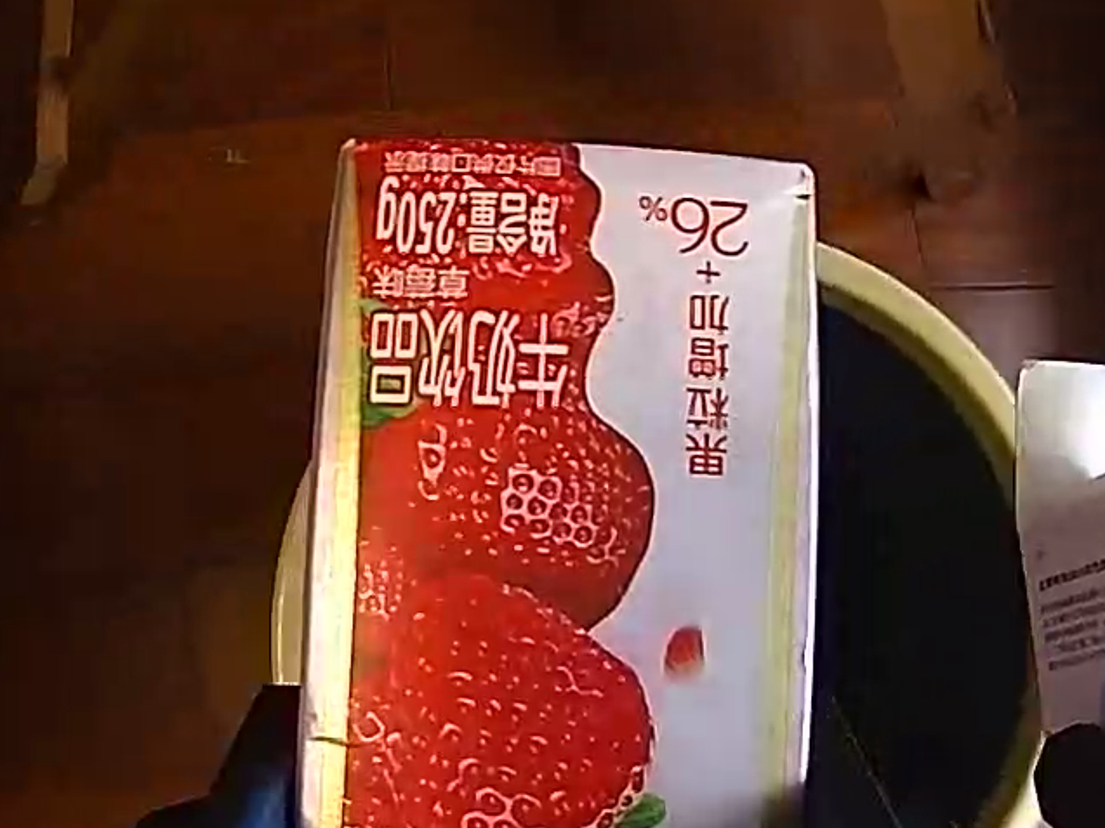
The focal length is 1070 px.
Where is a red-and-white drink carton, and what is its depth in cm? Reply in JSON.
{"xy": [562, 594], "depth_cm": 10.5}
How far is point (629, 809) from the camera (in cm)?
10.1
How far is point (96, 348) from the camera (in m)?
0.496
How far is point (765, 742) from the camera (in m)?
0.103
